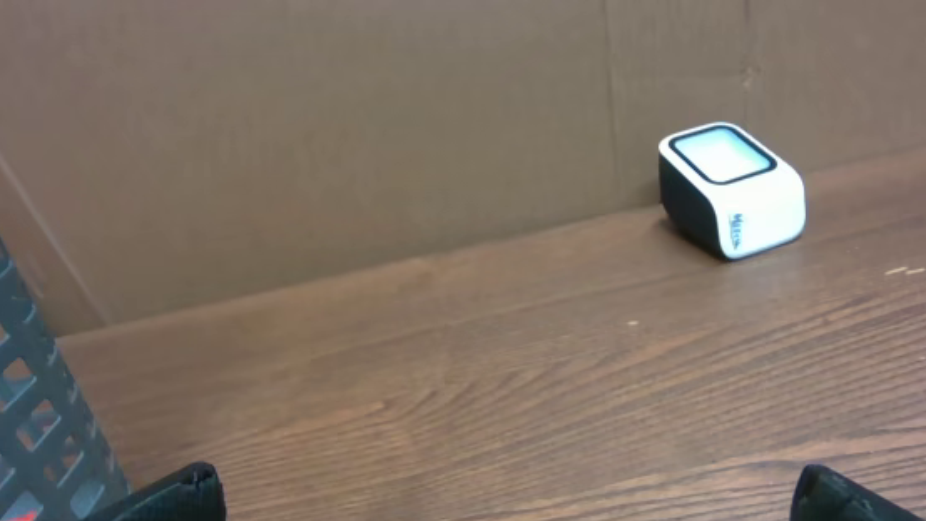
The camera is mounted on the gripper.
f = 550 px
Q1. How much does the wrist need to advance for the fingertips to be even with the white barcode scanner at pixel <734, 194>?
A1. Along the tool axis, the white barcode scanner at pixel <734, 194> sits beyond the tool tip by 37.9 cm.

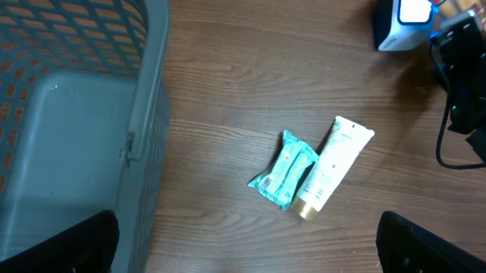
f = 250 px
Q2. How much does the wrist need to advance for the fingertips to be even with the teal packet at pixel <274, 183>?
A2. Along the tool axis, the teal packet at pixel <274, 183> sits beyond the tool tip by 29.0 cm.

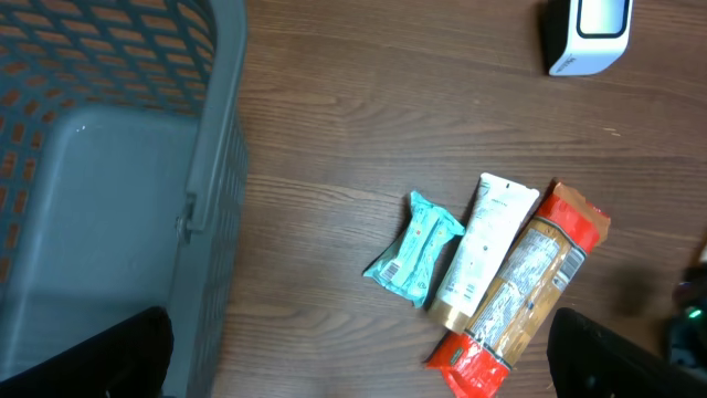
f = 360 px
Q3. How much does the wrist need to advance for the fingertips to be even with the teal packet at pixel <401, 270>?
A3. Along the tool axis, the teal packet at pixel <401, 270> sits beyond the tool tip by 28.6 cm.

